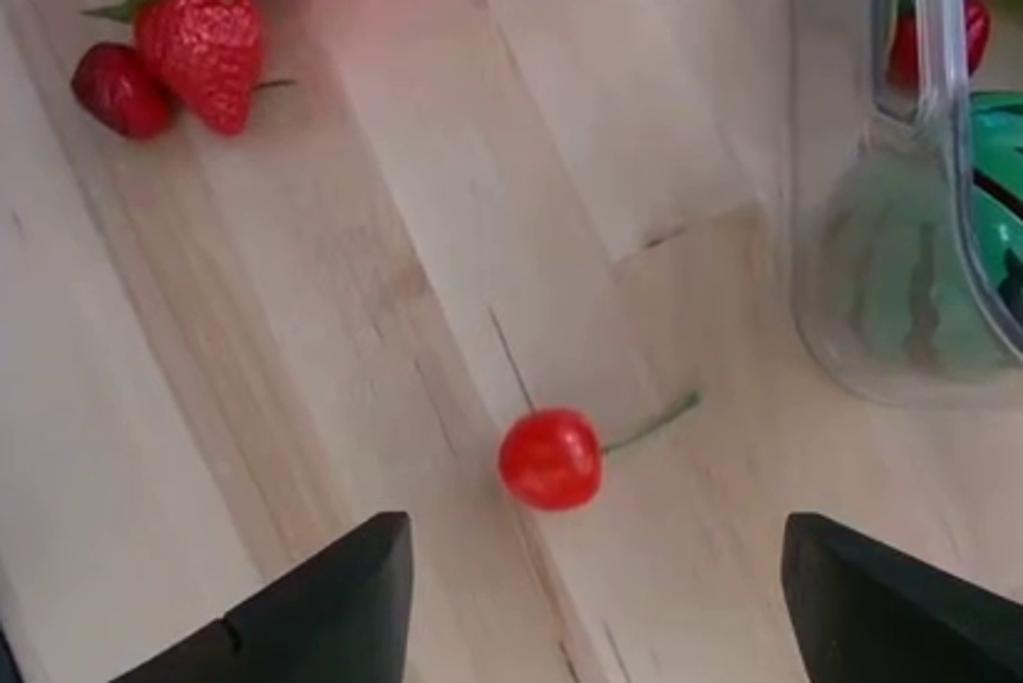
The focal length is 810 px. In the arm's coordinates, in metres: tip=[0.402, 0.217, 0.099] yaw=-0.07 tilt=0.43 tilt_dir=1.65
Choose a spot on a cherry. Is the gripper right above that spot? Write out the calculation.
Cherry: at (552, 458)
Where the gripper would land: (612, 507)
Error right in the image ≈ -0.014 m
Error up in the image ≈ 0.012 m
Image right, in the arm's axes = (cos(yaw), sin(yaw)) = (cos(-0.07), sin(-0.07)) = (0.998, -0.070)
Image up, in the arm's axes = (-sin(yaw), cos(yaw)) = (0.070, 0.998)
Move = error right · image right + error up · image up = -0.014 · (0.998, -0.070) + 0.012 · (0.070, 0.998) = (-0.013, 0.013) m
Goal = tip + move = (0.402, 0.217) + (-0.013, 0.013) = (0.389, 0.230) m
Length of the move = √((-0.013)² + 0.013²) = 0.018 m
Lined up (within 0.02 m)? 0.018 < 0.02, so yes
